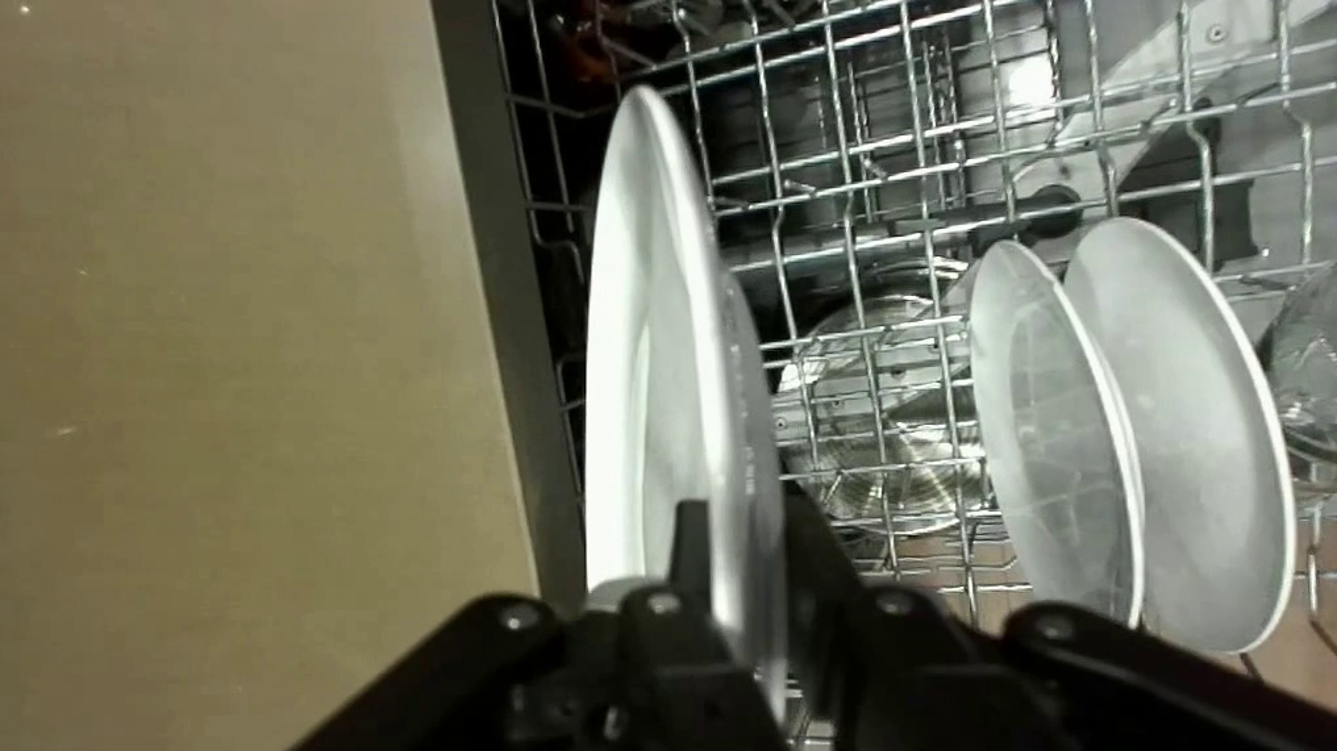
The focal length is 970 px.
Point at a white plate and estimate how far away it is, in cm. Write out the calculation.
Position in the image: (1154, 311)
Edges: (1139, 222), (1243, 650)
Size in pixels = sqrt((1243 - 1139)**2 + (650 - 222)**2) = 440 px
Real size ~ 18.1 cm
Distance from the camera = focal length * real size / size in pixels = 970 * 18.1 / 440 = 39.9 cm
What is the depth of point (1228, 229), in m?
0.483
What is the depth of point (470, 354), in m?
0.319
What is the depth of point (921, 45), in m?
0.557
